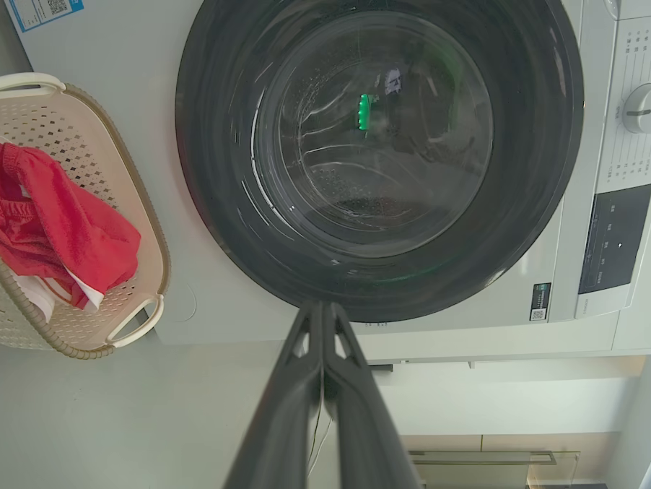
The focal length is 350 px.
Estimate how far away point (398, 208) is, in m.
0.507
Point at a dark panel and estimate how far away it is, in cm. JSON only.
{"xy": [612, 238], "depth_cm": 46.7}
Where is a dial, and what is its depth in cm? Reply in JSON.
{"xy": [649, 108], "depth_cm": 39.6}
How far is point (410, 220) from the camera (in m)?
0.503
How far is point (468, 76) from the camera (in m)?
0.424
